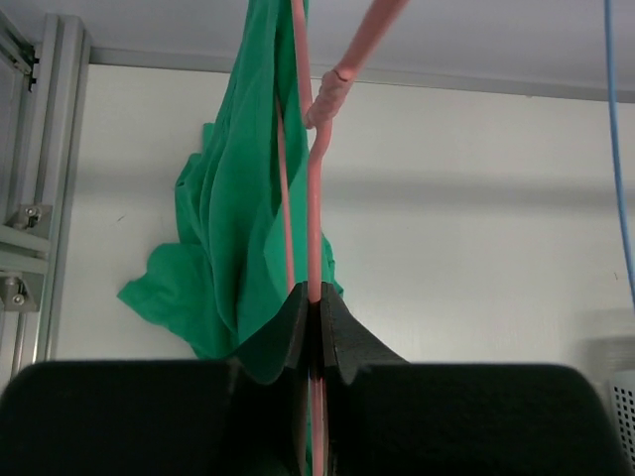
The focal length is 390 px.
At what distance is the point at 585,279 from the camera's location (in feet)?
1.887

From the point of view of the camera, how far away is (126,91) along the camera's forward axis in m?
0.520

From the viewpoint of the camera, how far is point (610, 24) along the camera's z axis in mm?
497

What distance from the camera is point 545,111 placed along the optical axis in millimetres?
616

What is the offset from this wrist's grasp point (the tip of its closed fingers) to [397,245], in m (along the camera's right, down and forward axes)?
(0.109, -0.015, 0.389)

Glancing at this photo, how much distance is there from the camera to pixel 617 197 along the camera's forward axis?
0.602 metres

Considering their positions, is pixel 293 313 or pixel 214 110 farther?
pixel 214 110

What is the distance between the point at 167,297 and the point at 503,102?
0.570 metres

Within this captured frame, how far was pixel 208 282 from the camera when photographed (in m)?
0.472

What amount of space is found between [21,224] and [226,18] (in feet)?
1.127

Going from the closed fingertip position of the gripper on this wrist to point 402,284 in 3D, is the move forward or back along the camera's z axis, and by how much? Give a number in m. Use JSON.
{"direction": "forward", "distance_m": 0.380}

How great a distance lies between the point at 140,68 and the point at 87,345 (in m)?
0.369

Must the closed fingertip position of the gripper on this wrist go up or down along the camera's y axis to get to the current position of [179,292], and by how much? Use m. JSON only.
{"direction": "down", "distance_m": 0.041}

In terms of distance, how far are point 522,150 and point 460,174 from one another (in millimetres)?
115

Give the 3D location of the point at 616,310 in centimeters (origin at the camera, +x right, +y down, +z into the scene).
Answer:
(44.3, 10.0, 57.4)

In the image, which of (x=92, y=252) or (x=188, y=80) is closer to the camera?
(x=92, y=252)

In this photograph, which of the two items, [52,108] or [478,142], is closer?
[52,108]

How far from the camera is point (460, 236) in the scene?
55.5 centimetres

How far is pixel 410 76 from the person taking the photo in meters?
0.595

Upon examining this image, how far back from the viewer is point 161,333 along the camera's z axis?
0.474 m

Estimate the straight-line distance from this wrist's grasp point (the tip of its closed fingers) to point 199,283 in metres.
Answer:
0.356

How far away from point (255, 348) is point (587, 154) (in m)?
0.711

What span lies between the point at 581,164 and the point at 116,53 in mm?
717

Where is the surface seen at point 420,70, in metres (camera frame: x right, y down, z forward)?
(0.156, -0.268, 0.600)

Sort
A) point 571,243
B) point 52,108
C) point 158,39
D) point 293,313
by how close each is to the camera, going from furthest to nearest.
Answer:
1. point 571,243
2. point 158,39
3. point 52,108
4. point 293,313

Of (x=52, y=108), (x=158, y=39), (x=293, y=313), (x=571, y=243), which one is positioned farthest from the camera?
(x=571, y=243)

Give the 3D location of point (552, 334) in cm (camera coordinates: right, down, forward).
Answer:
(33.2, 12.9, 55.1)
